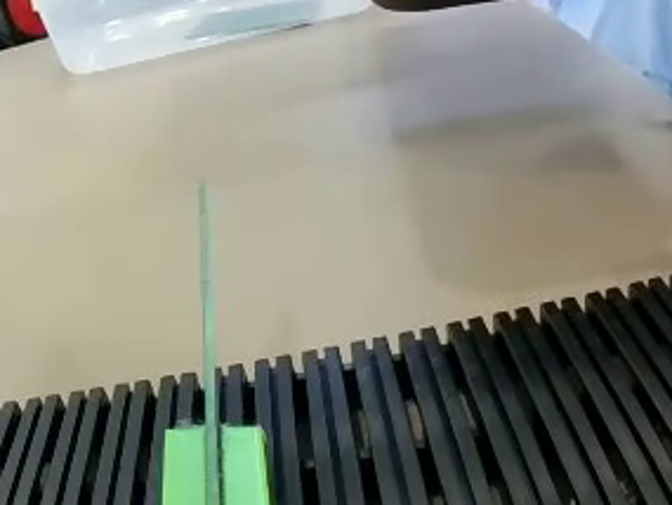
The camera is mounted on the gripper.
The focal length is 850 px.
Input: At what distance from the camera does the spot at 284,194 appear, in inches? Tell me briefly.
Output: The estimated depth of the spot at 284,194 from the camera is 16.4 in.
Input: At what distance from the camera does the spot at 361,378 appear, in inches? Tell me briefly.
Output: The estimated depth of the spot at 361,378 from the camera is 10.4 in.
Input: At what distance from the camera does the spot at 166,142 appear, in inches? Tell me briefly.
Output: The estimated depth of the spot at 166,142 from the camera is 20.4 in.
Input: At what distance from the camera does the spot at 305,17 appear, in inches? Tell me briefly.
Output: The estimated depth of the spot at 305,17 from the camera is 28.9 in.
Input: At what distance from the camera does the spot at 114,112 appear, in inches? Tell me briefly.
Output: The estimated depth of the spot at 114,112 from the camera is 23.9 in.
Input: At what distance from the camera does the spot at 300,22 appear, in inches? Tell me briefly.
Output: The estimated depth of the spot at 300,22 from the camera is 29.0 in.
